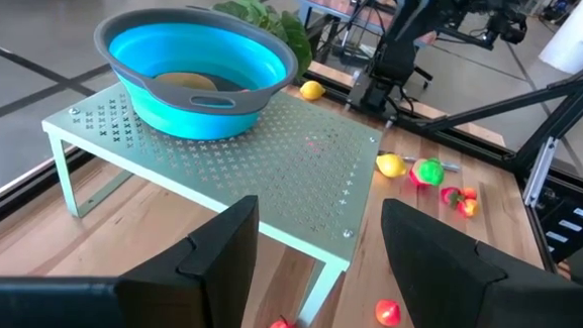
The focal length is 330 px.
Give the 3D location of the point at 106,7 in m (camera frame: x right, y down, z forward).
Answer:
(-1.647, -1.396, 2.861)

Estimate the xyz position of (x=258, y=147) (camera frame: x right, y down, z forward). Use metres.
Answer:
(-0.036, -0.018, 0.358)

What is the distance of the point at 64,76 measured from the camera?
78.50 inches

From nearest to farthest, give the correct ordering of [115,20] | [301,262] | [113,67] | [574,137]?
[113,67]
[115,20]
[301,262]
[574,137]

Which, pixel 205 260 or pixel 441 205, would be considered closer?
pixel 205 260

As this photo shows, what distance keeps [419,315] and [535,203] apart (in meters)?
0.744

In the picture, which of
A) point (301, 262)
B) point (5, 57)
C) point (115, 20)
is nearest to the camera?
point (115, 20)

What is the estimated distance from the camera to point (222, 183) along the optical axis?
0.307 meters

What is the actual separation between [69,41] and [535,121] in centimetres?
367.1

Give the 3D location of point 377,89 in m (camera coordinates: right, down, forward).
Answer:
(0.200, -0.175, 0.762)

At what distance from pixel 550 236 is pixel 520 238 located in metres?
0.297

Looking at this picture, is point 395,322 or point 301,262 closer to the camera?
point 395,322

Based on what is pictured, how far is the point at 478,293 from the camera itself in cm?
6.1

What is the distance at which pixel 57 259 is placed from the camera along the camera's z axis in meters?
0.367

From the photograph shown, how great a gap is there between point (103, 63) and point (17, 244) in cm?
222.5

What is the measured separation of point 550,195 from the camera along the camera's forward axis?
0.736 meters

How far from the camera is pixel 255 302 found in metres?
0.387

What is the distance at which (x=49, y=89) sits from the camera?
6.159 ft

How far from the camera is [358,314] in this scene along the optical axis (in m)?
0.407

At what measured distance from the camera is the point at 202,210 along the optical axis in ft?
1.535

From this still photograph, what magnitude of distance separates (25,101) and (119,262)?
1.909m

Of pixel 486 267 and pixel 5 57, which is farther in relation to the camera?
pixel 5 57

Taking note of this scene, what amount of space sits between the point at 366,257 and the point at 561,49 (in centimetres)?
452.2
